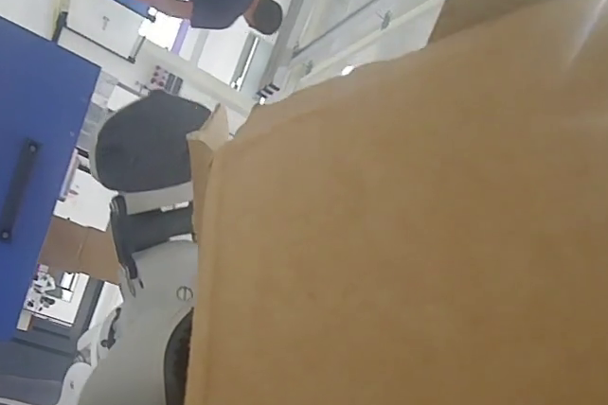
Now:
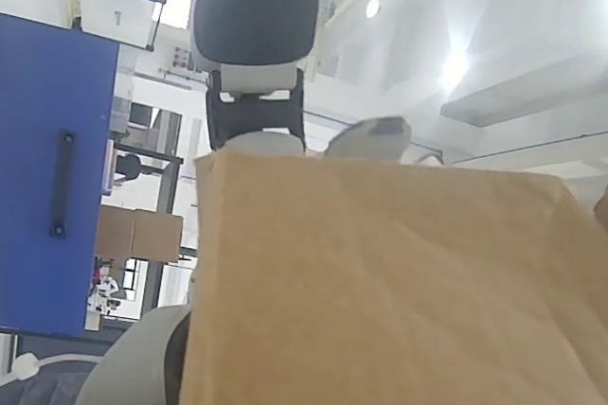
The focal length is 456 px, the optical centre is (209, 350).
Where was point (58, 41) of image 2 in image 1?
[39, 52]
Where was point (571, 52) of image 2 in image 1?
hidden
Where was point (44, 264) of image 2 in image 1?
out of view
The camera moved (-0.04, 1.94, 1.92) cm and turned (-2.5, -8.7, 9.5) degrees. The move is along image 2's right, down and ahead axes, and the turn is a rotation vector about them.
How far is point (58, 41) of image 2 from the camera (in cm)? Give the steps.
Match in image 1: (39, 52)
Lens distortion: too large to triangulate
Estimated depth ~ 56.9 cm
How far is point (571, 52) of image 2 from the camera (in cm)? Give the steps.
Match in image 1: hidden, so can't triangulate
Estimated depth ~ 368.9 cm
